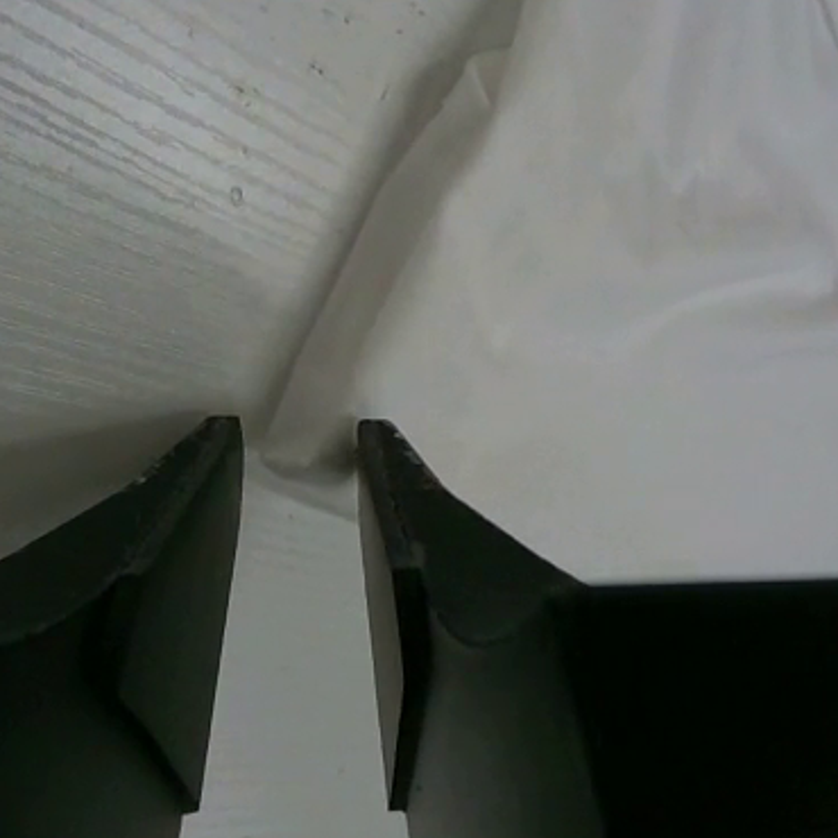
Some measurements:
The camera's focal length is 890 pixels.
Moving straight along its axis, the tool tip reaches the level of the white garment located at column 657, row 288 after 6.8 cm.
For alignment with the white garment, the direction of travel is right.
